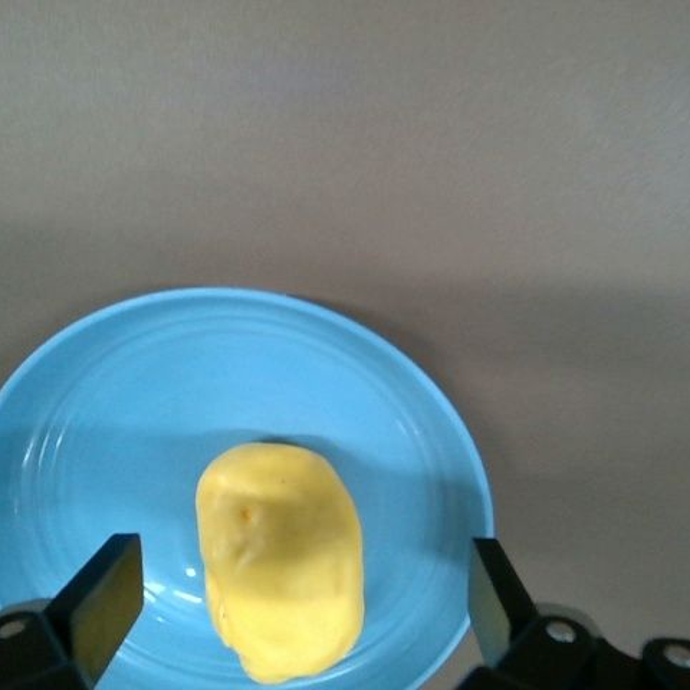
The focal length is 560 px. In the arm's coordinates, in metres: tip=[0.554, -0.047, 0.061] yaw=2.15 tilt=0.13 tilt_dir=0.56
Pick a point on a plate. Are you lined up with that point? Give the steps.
Plate: pixel (99, 437)
Spot straight below the gripper: (316, 481)
Gap right in the image ≈ -0.086 m
Gap up in the image ≈ 0.011 m
Image right, in the arm's axes = (cos(yaw), sin(yaw)) = (cos(2.15), sin(2.15)) = (-0.547, 0.837)
Image up, in the arm's axes = (-sin(yaw), cos(yaw)) = (-0.837, -0.547)
Move = gap right × image right + gap up × image up = -0.086 × (-0.547, 0.837) + 0.011 × (-0.837, -0.547) = (0.038, -0.078) m
Goal = tip + move = (0.554, -0.047) + (0.038, -0.078) = (0.592, -0.125) m
Distance to move = √(0.038² + (-0.078)²) = 0.087 m
Lined up (within 0.02 m)? 0.087 ≥ 0.02, so no
